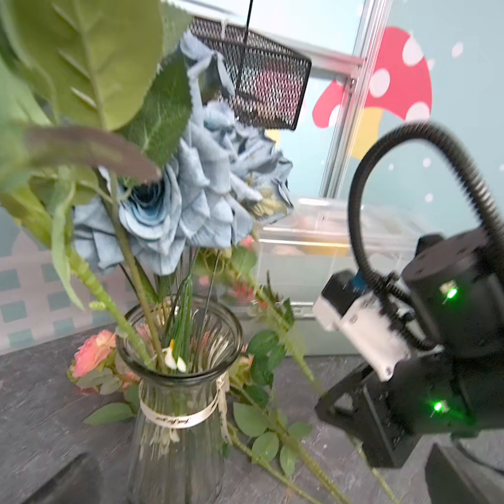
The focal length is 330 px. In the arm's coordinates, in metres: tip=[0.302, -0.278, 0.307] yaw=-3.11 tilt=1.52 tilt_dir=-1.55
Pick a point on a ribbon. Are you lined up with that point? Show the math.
Ribbon: pixel (180, 419)
Going straight down, the gripper lands: below the picture
Gap right in the picture ~ -0.047 m
Gap up in the picture ~ 0.124 m
Picture right, in the arm's axes = (cos(yaw), sin(yaw)) = (cos(-3.11), sin(-3.11)) = (-1.000, -0.032)
Picture up, in the arm's axes = (-sin(yaw), cos(yaw)) = (0.032, -1.000)
Move = gap right * picture right + gap up * picture up = -0.047 * (-1.000, -0.032) + 0.124 * (0.032, -1.000) = (0.051, -0.122) m
Target = tip + move = (0.302, -0.278) + (0.051, -0.122) = (0.353, -0.400) m
Distance to move = sqrt(0.051**2 + (-0.122)**2) = 0.132 m
Lined up (within 0.02 m)? 0.132 >= 0.02, so no
